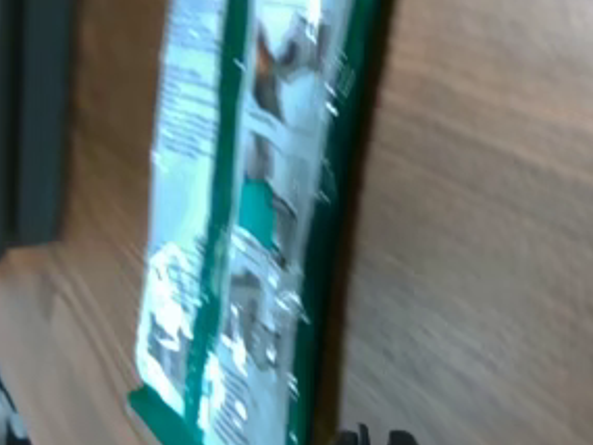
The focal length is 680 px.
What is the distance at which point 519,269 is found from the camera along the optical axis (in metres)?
0.17

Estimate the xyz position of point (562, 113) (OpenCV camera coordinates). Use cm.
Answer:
(6.4, -2.6, 15.7)

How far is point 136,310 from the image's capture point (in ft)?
1.29

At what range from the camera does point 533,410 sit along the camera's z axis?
0.558 feet

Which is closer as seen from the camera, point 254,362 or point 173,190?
point 254,362

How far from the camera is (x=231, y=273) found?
0.27 meters

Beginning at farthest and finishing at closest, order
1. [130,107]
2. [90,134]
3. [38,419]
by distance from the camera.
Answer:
[38,419] → [90,134] → [130,107]

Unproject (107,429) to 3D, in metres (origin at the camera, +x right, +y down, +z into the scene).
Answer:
(-0.121, 0.134, 0.454)

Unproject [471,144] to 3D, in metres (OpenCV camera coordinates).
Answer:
(0.048, -0.021, 0.181)

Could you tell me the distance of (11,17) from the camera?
427 mm

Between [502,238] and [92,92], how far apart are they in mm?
321

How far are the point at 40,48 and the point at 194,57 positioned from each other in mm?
203

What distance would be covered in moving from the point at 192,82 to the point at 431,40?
0.420ft

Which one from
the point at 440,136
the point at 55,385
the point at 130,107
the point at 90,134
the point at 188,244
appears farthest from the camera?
the point at 55,385

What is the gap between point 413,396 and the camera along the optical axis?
208 millimetres

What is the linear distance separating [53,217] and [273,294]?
30.7 centimetres

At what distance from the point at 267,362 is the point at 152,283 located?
10.0 centimetres

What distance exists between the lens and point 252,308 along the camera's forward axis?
0.859 feet

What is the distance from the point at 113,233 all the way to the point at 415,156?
26.0 centimetres

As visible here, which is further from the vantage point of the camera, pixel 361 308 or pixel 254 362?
pixel 254 362

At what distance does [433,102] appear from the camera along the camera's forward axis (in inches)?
7.57

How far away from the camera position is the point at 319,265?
0.766 ft
